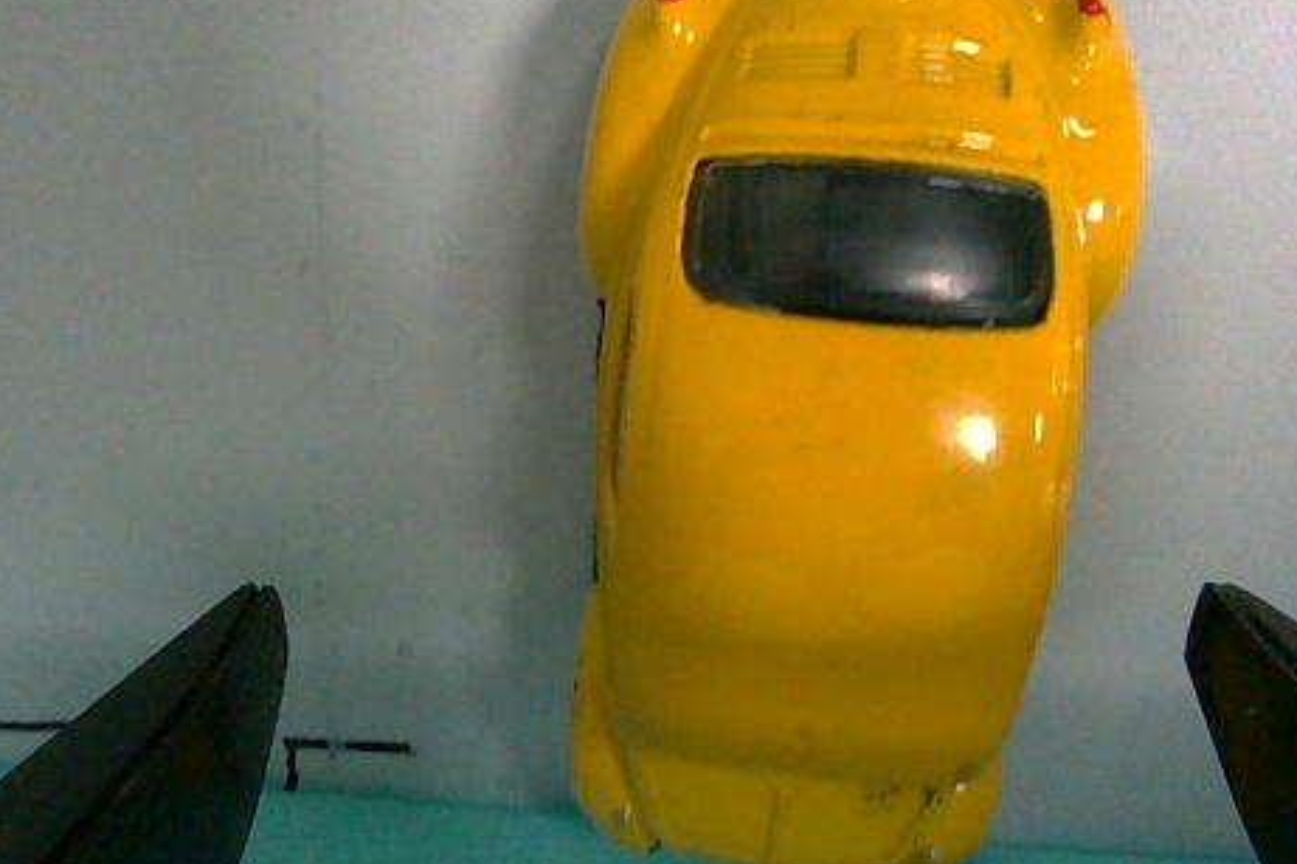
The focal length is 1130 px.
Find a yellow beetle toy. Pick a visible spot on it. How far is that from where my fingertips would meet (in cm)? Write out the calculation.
Where the fingertips would meet: at (716, 593), depth ≈ 10.2 cm
Yellow beetle toy: at (845, 482), depth ≈ 7.8 cm
Ahead = object depth - fingertip depth = 7.8 - 10.2 = -2.4 cm
Right of the fingertips ≈ 0.7 cm
Down from the fingertips ≈ -1.3 cm
Distance = sqrt(ahead^2 + right^2 + down^2) = sqrt((-2.4)^2 + 0.7^2 + (-1.3)^2) = 2.8 cm
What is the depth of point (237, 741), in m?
0.088
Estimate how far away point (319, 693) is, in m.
0.144
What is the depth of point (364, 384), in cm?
12.5
